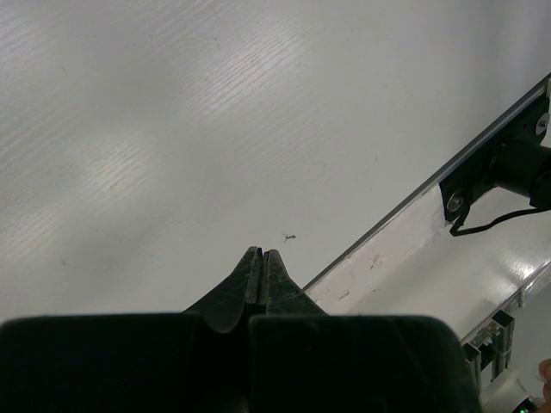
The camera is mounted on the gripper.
Check if the spot at (17, 24) is closer to camera than the spot at (394, 297). Write 1 for yes and 0 for no.
1
Compute the norm of the vector from the spot at (187, 240) to the spot at (378, 263). I need it in cm.
~24.8 cm
Work out how far the spot at (394, 297) is from the spot at (17, 24). I need it in cm.
~47.7 cm
